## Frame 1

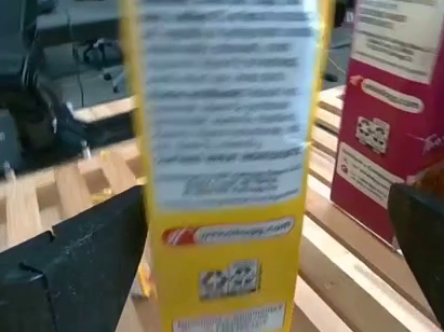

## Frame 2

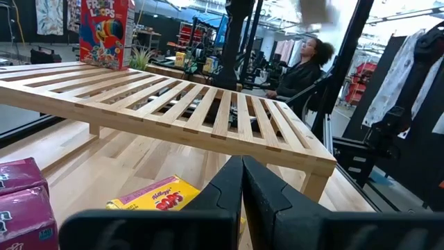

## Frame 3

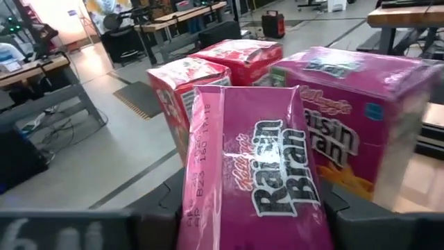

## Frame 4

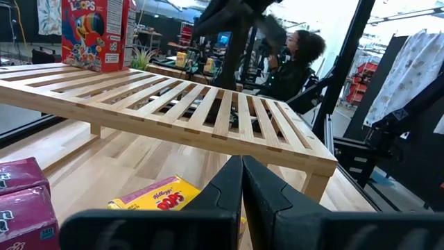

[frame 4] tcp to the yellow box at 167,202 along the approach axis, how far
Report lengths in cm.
5.6 cm
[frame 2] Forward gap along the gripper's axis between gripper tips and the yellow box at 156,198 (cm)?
5.9 cm
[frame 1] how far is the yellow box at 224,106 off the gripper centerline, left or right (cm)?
1.4 cm left
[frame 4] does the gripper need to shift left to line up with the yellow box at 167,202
Yes
